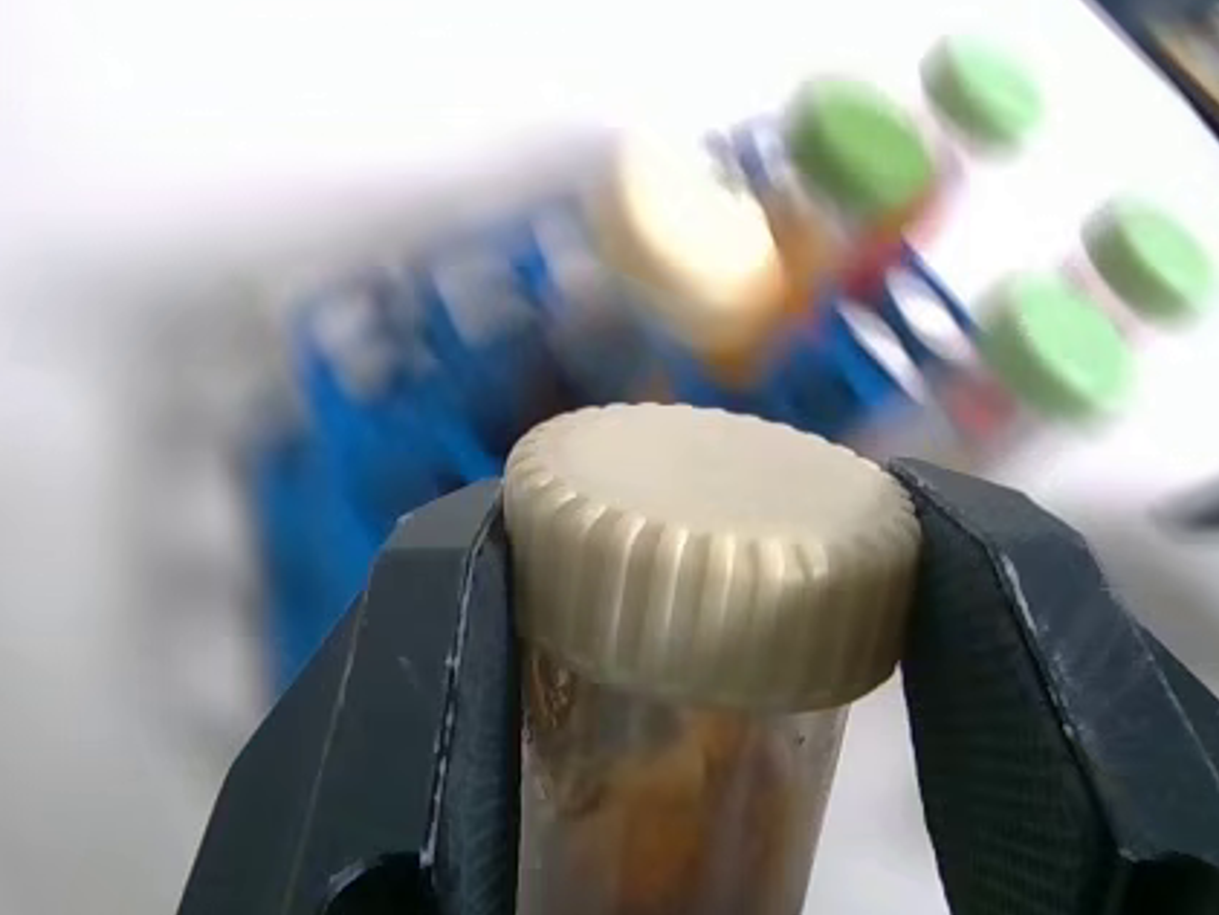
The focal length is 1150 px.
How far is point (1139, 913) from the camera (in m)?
0.058
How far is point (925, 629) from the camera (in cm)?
8.6
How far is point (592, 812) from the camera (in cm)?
8.7
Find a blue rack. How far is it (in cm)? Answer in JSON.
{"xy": [401, 409], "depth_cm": 24.7}
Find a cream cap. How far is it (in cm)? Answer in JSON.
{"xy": [713, 551], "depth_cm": 7.8}
